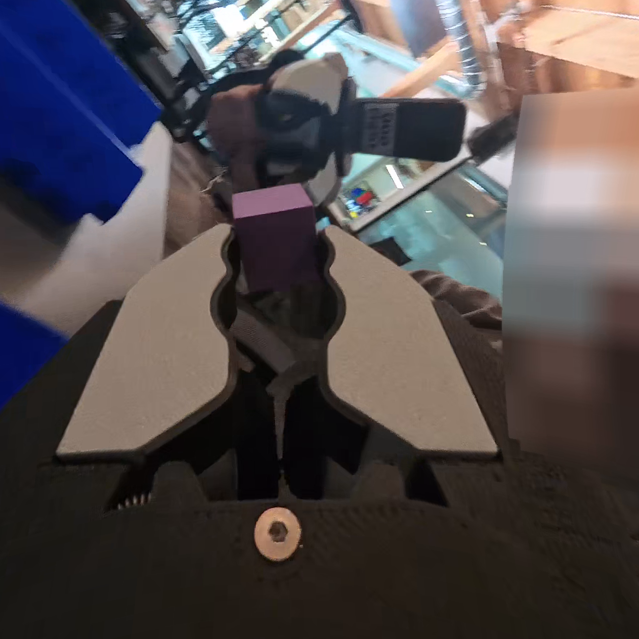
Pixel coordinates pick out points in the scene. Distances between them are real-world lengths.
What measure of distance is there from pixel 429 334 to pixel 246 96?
0.815ft

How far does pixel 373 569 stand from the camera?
52 millimetres

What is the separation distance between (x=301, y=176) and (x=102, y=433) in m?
0.201

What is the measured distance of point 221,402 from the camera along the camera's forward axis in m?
0.072

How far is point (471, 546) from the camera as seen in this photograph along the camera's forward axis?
55 millimetres

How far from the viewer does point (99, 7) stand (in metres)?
1.912

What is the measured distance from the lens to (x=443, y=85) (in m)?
4.518

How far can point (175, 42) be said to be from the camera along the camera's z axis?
165.7cm

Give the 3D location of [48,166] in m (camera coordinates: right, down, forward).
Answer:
(-0.240, -0.136, 0.312)

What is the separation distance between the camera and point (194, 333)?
0.083m

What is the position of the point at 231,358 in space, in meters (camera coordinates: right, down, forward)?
(-0.018, 0.007, 0.079)

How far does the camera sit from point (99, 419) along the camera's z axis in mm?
67

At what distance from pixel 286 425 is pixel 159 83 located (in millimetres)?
1976

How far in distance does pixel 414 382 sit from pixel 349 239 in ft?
0.171

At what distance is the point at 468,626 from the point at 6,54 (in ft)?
1.281

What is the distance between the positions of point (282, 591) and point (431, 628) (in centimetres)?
1.6

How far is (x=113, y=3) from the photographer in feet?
4.451

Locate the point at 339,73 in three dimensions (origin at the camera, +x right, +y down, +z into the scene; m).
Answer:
(0.013, -0.164, 0.242)
